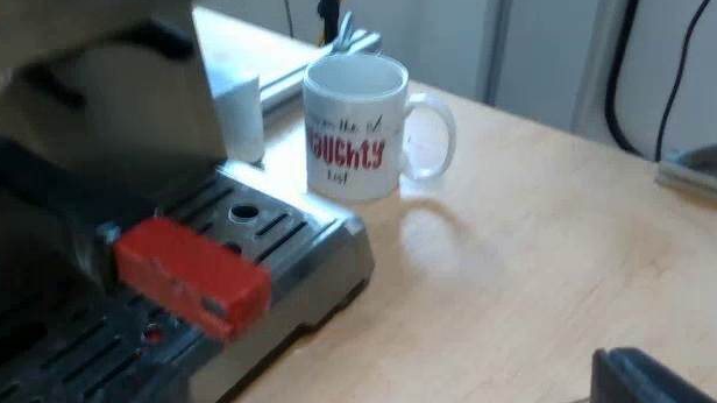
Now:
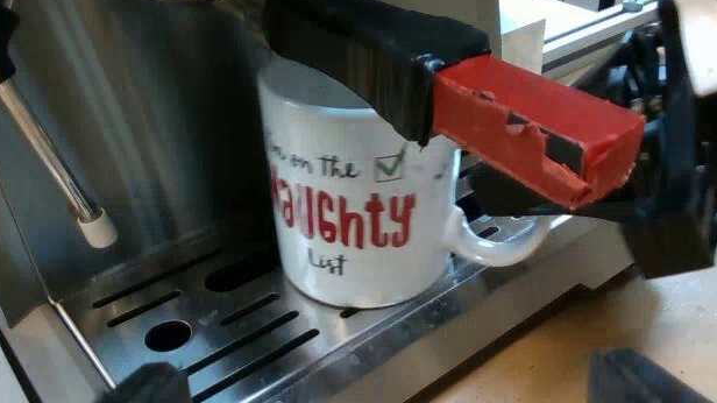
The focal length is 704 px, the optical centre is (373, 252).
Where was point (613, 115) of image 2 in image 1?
[246, 275]
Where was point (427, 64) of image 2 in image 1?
[108, 233]
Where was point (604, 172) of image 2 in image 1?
[244, 315]
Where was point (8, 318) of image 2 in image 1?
out of view
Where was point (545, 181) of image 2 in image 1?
[203, 324]
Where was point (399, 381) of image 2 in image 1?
out of view
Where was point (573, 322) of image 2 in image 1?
[303, 353]
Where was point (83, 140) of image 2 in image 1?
out of view
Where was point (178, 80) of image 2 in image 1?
out of view
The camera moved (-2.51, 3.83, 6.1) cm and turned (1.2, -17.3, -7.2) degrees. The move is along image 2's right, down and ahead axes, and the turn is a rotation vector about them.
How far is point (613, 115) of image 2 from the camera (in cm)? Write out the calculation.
In image 1: (246, 275)
Lens distortion: small
With the camera's turn undone = (246, 275) rotated by (-1.2, 17.3, 7.2) degrees = (457, 287)
Parallax in y = 287 - 115 = 172 px
Pixels from centre = 287 - 252 = 35 px
Depth = (focal length * move down - pixels from centre * move ahead) / parallax = (704 * 3.83 - 35 * 6.1) / 172 = (2696.32 - 213.5) / 172 = 2482.82 / 172 = 14.4 cm
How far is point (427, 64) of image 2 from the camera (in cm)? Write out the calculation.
In image 1: (108, 233)
Lens distortion: small
With the camera's turn undone = (108, 233) rotated by (-1.2, 17.3, 7.2) degrees = (335, 230)
Parallax in y = 230 - 64 = 166 px
Pixels from centre = 230 - 252 = -22 px
Depth = (focal length * move down - pixels from centre * move ahead) / parallax = (704 * 3.83 - (-22) * 6.1) / 166 = (2696.32 - (-134.2)) / 166 = 2830.52 / 166 = 17.1 cm
